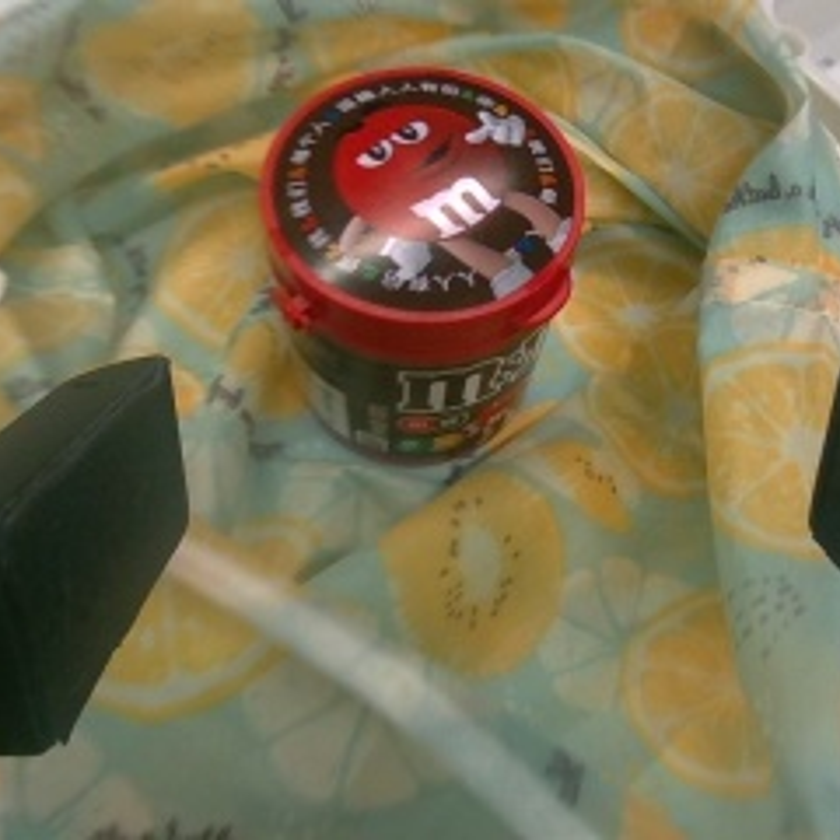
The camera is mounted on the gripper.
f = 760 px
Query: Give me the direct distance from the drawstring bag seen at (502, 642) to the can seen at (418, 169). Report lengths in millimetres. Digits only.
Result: 99
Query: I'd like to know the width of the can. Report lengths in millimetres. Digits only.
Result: 54
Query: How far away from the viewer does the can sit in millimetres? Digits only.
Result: 147
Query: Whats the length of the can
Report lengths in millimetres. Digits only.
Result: 85
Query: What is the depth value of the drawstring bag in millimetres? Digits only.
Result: 164
